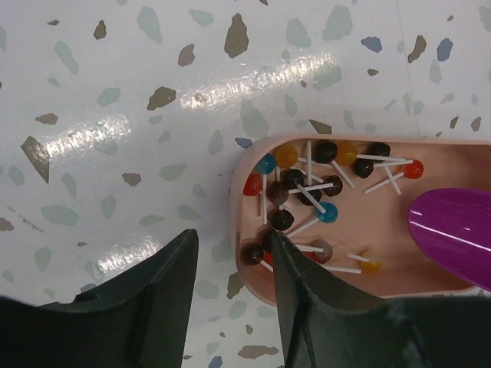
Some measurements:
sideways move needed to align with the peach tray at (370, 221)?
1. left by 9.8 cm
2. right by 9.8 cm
2.
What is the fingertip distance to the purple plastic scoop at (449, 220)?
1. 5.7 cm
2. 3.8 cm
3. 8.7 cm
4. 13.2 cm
4.
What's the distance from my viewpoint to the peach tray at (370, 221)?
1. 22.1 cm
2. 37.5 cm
1.
